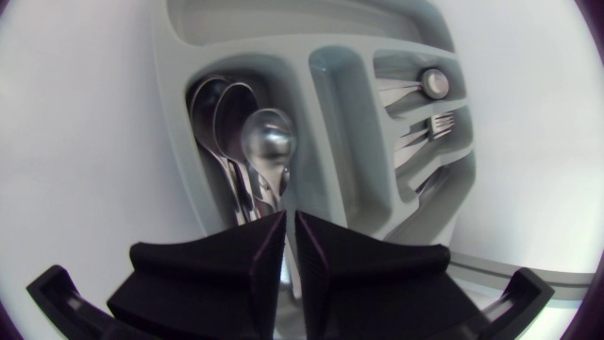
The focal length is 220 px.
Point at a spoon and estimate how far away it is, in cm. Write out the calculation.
Location: (267, 133)
Edge pixels: (247, 159), (290, 159)
Span in the image = 290 - 247 = 43 px
True span ≈ 2.1 cm
Distance from the camera = focal length * true span / span in the image = 220 * 2.1 / 43 = 10.7 cm
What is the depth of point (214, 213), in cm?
9.4
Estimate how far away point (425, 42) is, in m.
0.248
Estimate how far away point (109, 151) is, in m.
0.090
